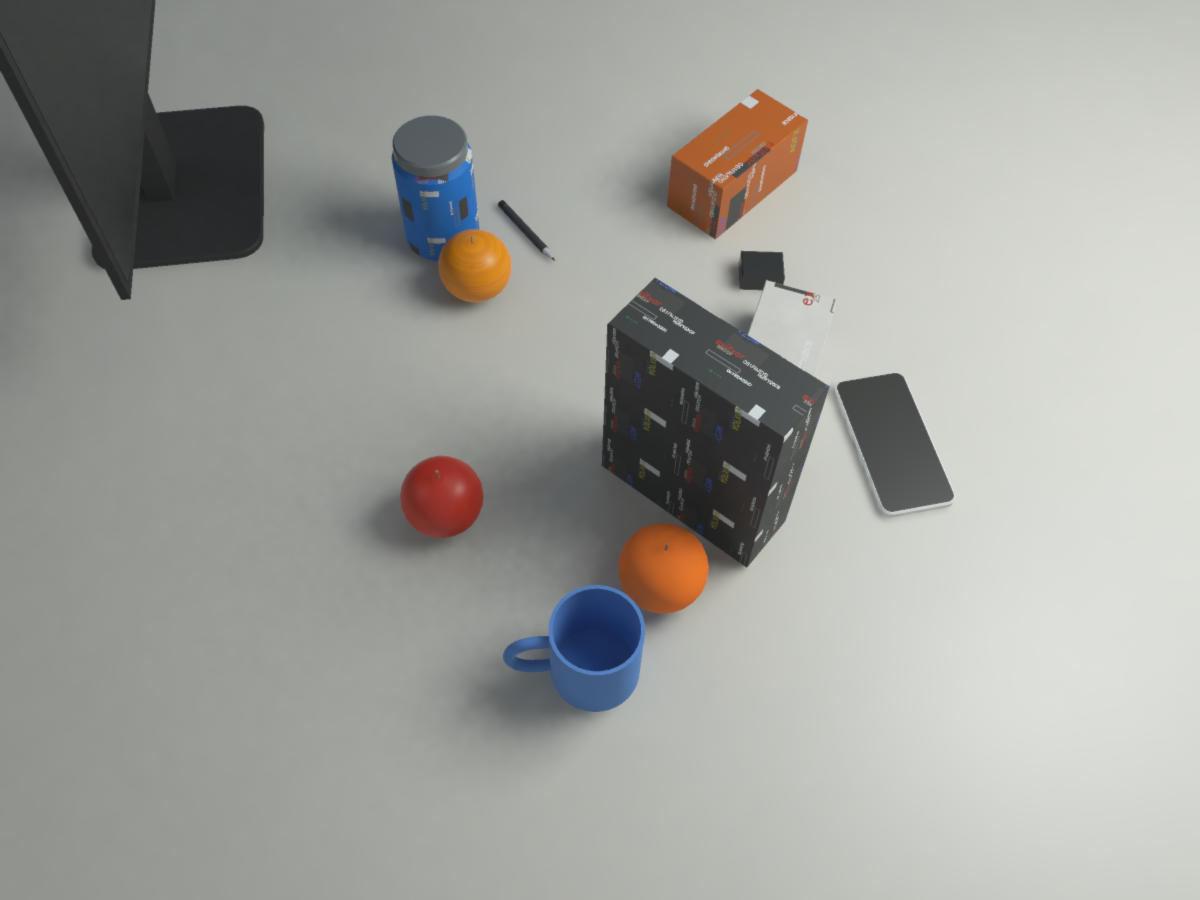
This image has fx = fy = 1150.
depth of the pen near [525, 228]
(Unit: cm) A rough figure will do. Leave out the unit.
119
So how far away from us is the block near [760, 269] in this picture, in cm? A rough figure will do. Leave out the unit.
114
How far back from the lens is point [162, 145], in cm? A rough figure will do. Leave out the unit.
118
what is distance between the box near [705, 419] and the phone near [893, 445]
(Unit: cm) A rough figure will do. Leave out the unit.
27
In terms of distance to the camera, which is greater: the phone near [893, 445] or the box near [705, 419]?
phone
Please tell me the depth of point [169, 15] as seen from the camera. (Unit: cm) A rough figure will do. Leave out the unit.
136
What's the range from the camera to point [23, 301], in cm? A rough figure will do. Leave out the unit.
113
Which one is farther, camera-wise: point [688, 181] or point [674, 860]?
point [688, 181]
